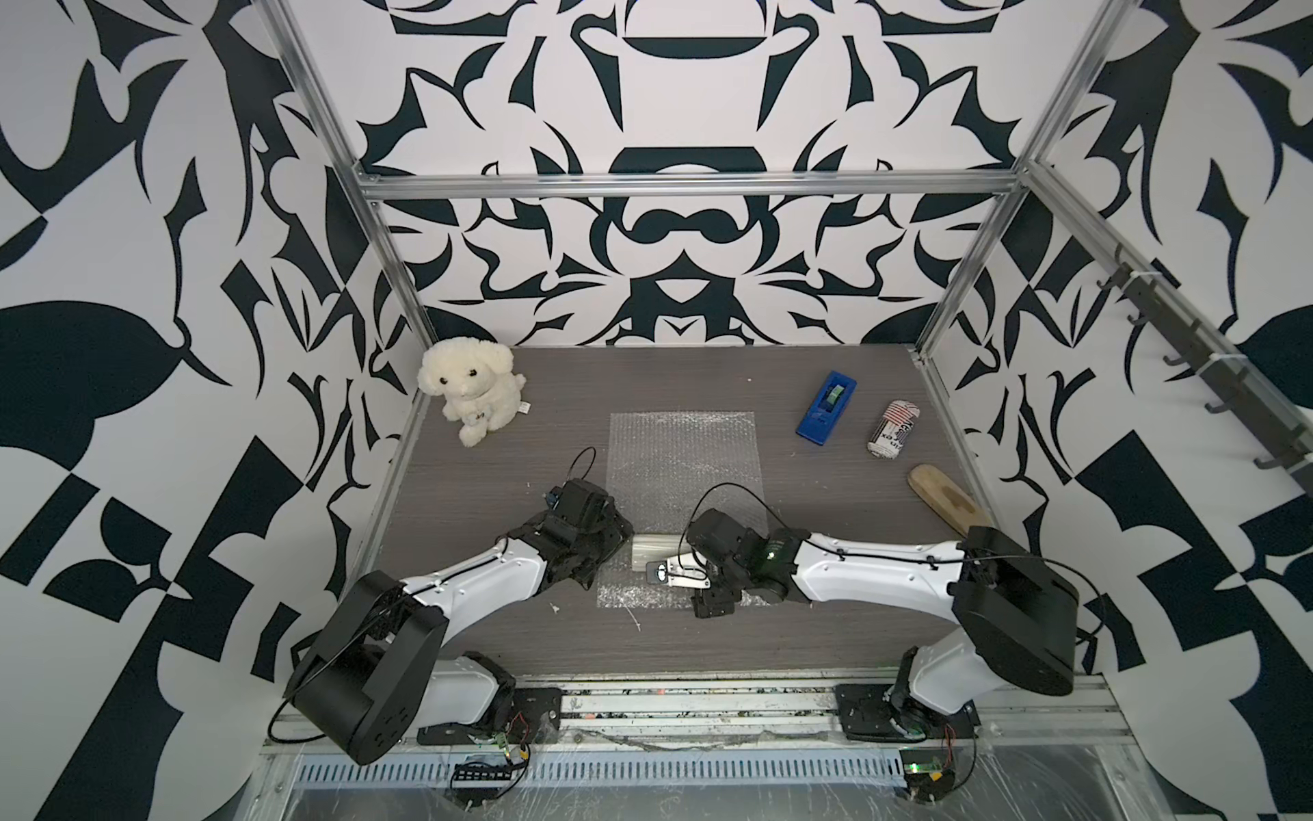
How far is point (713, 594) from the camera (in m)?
0.761
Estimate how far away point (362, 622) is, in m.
0.443
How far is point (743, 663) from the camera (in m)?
0.806
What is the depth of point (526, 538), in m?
0.650
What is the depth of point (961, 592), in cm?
45.7
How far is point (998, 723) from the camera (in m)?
0.746
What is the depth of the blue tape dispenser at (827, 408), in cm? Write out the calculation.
Physical size: about 15.5 cm
Edges: (808, 440), (846, 376)
Size in the image = sqrt((846 - 808)^2 + (440 - 376)^2) = 74 px
Focal length: about 520 px
Distance = focal length * physical size / size in the image = 520 * 15.5 / 74 = 108.9 cm
